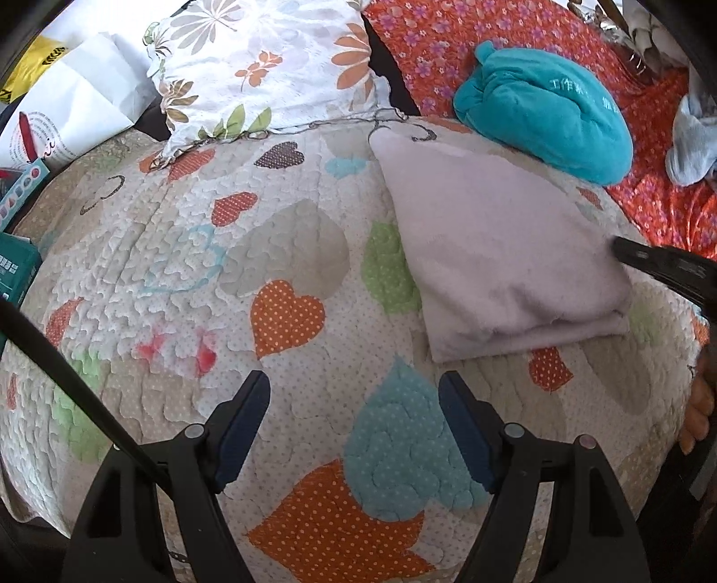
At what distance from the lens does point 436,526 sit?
10.5 cm

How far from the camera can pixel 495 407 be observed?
0.14m

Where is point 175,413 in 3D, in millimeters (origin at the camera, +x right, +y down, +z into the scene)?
(-113, 71, 136)

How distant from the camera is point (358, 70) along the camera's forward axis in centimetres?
33.4

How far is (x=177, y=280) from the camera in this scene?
0.21 meters

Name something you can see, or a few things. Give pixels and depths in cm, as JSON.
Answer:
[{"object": "heart-print quilt", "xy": [278, 233], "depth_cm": 23.8}, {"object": "pale pink cloth", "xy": [502, 251], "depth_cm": 16.2}]

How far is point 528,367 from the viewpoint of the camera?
15.4 centimetres

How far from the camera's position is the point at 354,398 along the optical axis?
15.0 centimetres

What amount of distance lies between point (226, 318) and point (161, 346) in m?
0.06

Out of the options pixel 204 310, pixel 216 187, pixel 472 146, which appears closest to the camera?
pixel 204 310

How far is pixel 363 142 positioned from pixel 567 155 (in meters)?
0.34

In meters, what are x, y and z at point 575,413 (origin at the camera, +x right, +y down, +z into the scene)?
(0.151, 0.077, 0.131)

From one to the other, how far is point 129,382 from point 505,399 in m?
0.26

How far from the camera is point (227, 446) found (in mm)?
69

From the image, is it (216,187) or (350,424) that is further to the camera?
(216,187)

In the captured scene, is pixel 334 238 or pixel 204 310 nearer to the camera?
pixel 204 310

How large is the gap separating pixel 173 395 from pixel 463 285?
7.57 inches

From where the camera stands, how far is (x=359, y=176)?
29.2 centimetres
